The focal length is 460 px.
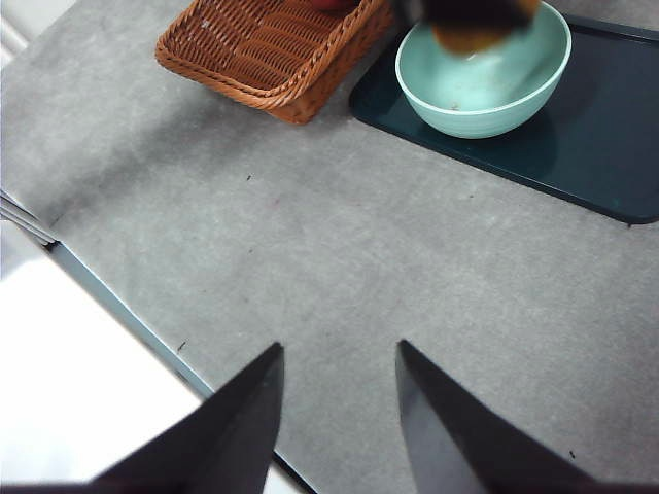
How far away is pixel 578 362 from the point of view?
0.908 ft

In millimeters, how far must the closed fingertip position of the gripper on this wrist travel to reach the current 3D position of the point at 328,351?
207

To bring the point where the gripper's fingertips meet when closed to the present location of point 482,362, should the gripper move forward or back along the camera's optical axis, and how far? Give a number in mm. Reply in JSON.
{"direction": "forward", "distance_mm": 169}

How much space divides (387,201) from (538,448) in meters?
0.303

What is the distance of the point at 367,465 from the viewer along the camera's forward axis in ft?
0.934

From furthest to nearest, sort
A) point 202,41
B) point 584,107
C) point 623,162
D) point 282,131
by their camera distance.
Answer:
point 202,41, point 282,131, point 584,107, point 623,162

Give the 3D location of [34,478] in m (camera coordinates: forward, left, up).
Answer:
(0.344, 0.226, -0.174)

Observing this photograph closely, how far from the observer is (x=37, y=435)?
1.182ft

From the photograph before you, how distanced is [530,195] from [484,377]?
13.6 cm

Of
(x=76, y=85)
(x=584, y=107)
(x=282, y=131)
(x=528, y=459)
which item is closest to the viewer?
(x=528, y=459)

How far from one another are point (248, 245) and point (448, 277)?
16.6 cm

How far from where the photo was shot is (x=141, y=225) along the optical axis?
1.426 ft

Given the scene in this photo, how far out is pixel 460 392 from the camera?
9.2 cm

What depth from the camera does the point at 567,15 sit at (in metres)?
0.396

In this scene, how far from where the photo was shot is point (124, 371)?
0.366m

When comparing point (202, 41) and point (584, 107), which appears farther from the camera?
point (202, 41)

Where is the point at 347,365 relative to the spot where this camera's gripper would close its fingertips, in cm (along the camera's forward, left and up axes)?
(19.3, -0.6, -5.2)

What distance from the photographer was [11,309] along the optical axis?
1.415 feet

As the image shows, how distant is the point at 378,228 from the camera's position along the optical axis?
359mm

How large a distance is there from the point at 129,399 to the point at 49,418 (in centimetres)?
7.2

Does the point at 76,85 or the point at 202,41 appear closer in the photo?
the point at 202,41

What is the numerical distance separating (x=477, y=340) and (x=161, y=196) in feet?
1.039

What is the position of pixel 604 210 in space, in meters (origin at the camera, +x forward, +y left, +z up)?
(0.309, -0.177, 0.023)

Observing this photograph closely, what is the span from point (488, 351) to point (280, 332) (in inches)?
5.74

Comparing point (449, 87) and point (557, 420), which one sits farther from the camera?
point (449, 87)

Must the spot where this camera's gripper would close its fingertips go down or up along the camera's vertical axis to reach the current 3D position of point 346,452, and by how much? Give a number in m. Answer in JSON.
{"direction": "down", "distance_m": 0.100}

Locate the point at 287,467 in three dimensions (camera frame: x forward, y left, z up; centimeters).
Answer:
(30.2, 3.2, -14.4)
